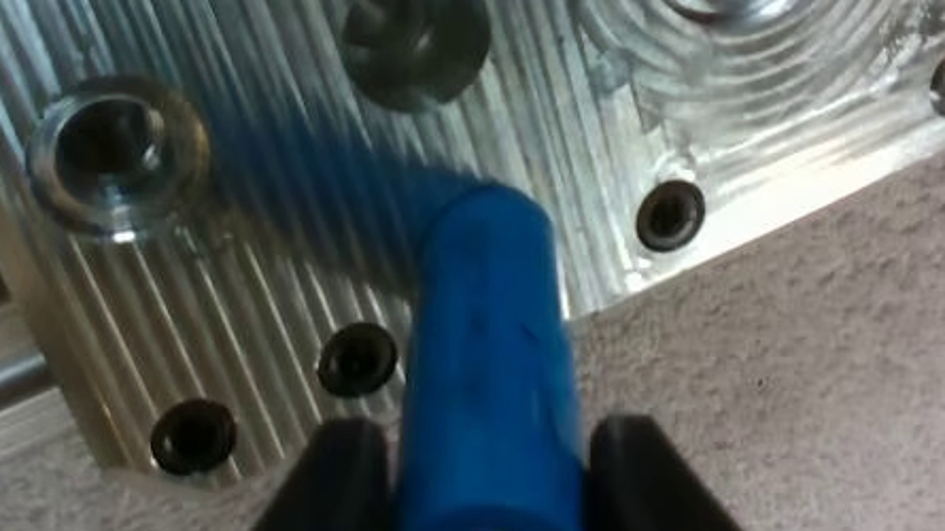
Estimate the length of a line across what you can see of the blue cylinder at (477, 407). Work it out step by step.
Physical size ≈ 1.5 cm
Edge pixels: (403, 408), (575, 406)
Apparent size = sqrt((575 - 403)^2 + (408 - 406)^2) = 172 px
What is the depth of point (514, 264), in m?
0.131
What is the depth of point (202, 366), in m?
0.155
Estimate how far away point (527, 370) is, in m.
0.112
